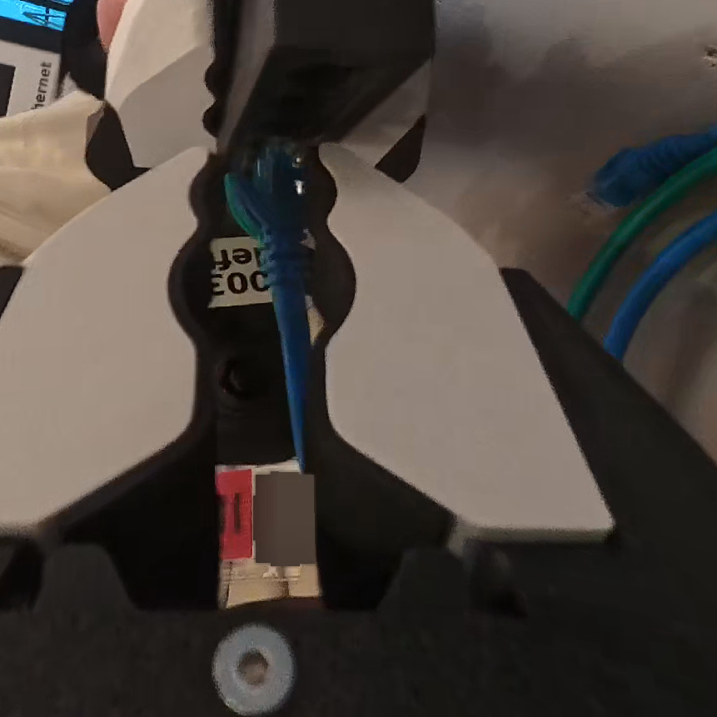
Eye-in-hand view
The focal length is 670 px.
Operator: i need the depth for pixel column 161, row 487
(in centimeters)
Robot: I'd say 7 cm.
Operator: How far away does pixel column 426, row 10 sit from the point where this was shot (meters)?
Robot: Estimated at 0.09 m.
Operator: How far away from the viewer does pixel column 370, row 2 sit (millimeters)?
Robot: I'd say 84 mm.
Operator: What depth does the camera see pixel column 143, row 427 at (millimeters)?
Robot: It's about 72 mm away.
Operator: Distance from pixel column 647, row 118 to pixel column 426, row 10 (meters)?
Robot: Close to 0.15 m.
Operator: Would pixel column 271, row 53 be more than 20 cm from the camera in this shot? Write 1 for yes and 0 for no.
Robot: 0
